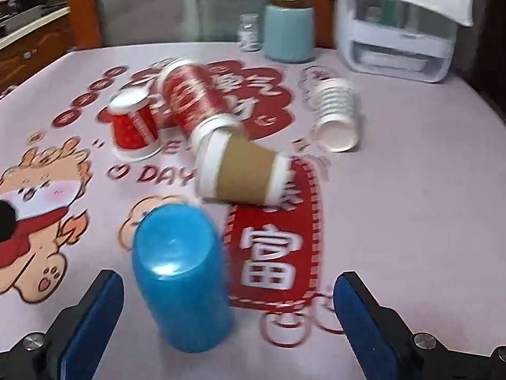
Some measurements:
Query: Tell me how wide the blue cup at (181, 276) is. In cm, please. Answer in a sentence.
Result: It measures about 5.2 centimetres.
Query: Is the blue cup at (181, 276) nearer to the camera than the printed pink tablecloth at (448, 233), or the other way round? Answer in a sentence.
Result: It's the blue cup.
